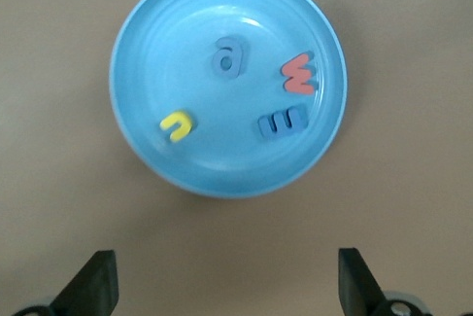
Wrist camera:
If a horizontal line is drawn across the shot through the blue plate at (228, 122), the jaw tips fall below it.
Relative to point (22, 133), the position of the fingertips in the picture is lower.
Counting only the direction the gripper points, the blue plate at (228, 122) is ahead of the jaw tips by 18 cm.
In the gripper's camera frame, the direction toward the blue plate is up.
